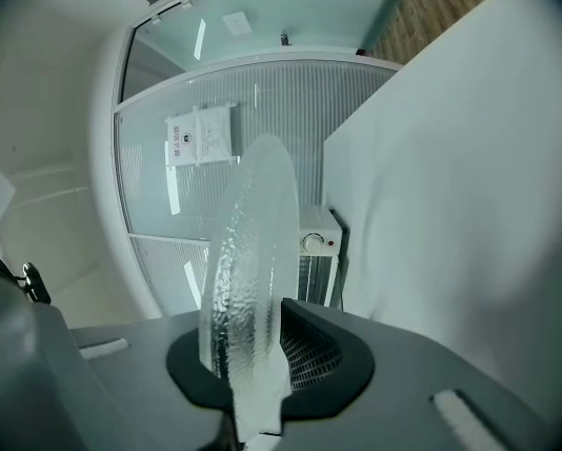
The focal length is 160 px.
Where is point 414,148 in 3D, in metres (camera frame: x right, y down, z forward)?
(0.151, -0.087, 0.139)

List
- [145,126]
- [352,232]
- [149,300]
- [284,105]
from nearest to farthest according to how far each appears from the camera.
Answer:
1. [352,232]
2. [284,105]
3. [145,126]
4. [149,300]

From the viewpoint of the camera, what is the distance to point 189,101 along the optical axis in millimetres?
725

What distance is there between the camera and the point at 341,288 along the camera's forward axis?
1.393 ft

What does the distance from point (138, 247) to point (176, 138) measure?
1062 mm

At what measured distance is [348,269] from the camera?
376 millimetres

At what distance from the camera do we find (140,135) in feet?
2.671

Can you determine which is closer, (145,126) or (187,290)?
(145,126)

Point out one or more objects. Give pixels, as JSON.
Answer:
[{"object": "oven", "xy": [318, 259]}, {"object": "glass tray", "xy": [249, 241]}]

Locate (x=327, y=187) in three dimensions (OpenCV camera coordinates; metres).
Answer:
(0.206, -0.168, 0.672)

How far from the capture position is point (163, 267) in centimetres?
118.8

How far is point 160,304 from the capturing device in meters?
1.410

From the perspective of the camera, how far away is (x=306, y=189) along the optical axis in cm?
84.5

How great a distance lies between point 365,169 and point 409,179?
0.140 metres

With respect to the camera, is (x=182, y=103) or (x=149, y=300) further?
(x=149, y=300)

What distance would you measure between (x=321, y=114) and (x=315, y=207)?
1.702ft

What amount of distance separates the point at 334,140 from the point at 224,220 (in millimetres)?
592

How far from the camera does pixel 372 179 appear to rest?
25.9cm
